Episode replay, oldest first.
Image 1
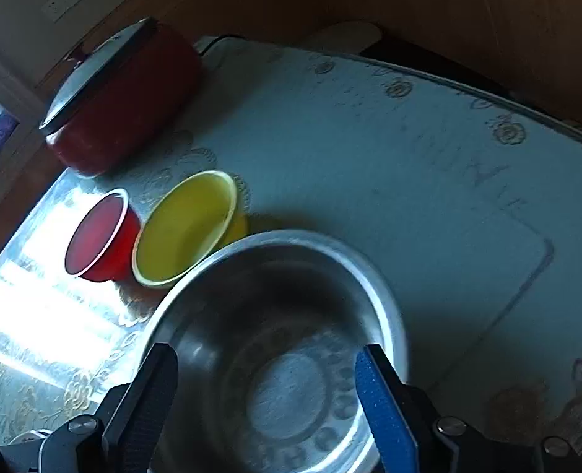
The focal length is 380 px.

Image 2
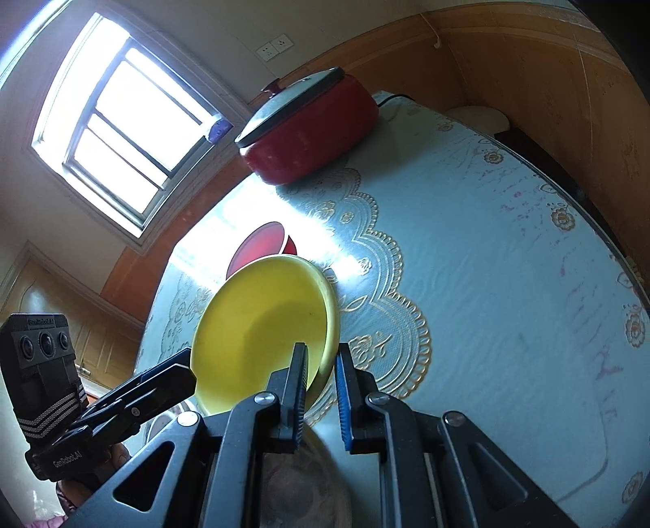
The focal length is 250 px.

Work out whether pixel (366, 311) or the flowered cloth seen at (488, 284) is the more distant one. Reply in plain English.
Pixel (366, 311), by depth.
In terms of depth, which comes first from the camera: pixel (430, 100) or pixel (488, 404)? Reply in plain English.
pixel (488, 404)
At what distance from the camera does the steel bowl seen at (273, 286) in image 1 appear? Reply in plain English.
The depth is 0.239 metres.
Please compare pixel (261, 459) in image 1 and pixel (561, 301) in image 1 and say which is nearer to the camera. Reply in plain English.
Going with pixel (561, 301) in image 1.
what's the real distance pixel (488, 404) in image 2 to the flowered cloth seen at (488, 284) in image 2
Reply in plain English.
About 0.096 metres.
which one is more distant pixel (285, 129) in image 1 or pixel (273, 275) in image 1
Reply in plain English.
Pixel (285, 129) in image 1 lies farther out.
